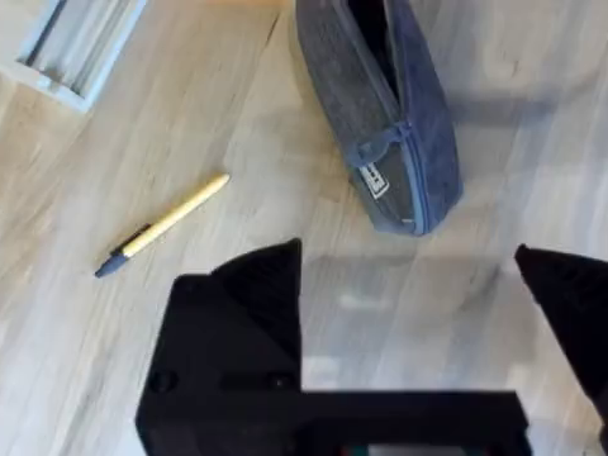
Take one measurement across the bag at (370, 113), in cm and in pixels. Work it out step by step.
Real size ≈ 8.4 cm
Endpoints: (331, 127), (443, 90)
Size in pixels = √((443 − 331)² + (127 − 90)²) = 118 px
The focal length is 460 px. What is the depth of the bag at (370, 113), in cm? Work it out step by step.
Distance = focal length × real size / size in pixels = 460 × 8.4 / 118 = 32.7 cm
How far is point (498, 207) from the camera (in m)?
0.370
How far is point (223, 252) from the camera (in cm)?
40.0
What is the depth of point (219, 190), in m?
0.409
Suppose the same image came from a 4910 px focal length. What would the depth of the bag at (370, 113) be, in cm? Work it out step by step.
Distance = focal length × real size / size in pixels = 4910 × 8.4 / 118 = 349.5 cm
